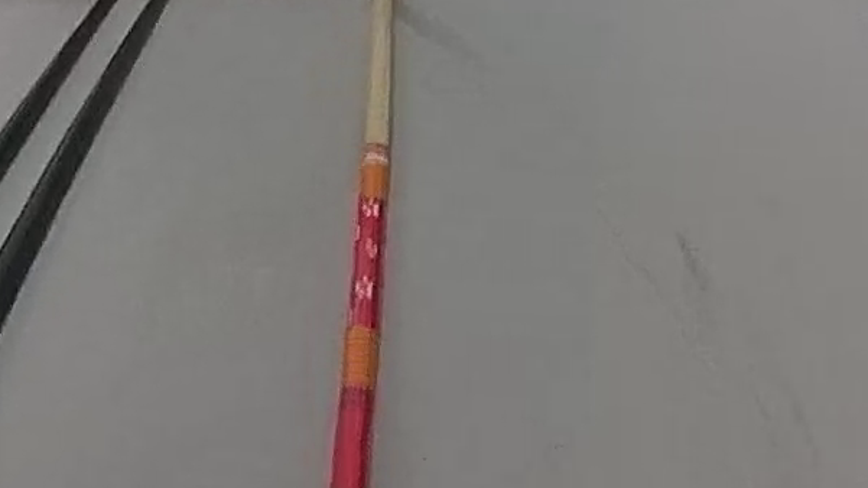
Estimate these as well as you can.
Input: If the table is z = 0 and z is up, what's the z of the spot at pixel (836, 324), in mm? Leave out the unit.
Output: 0
